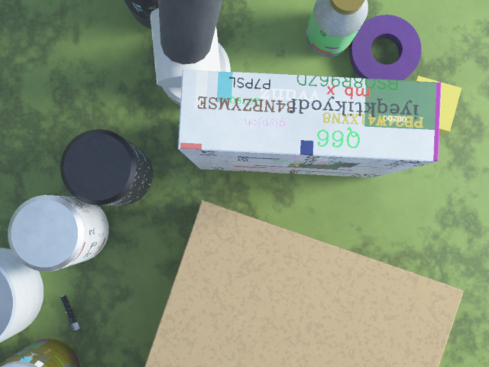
The can at (56, 232) and the point at (91, 14): how much farther off is the second one in centimeters? Use a full sentence.
Answer:
The offset in depth of the point at (91, 14) relative to the can at (56, 232) is 13.0cm.
From the camera, how far is the box at (308, 123) in centimeters? Tell me briefly.
Answer:
The depth of the box at (308, 123) is 49.1cm.
From the camera's point of view, is the point at (102, 248) more than 42cm away? True or false?
Answer:
true
Need to know how much deeper the point at (393, 0) is than the point at (324, 301). In centimeters, please. Use a full sentence.
Answer:
Seen from the camera, the point at (393, 0) lies further off than the point at (324, 301) by about 10.0cm.
I want to know how far the point at (164, 341) is from the camera. In centimeters, please. Tell me briefly.
Answer:
The point at (164, 341) sits 64.7cm from the camera.
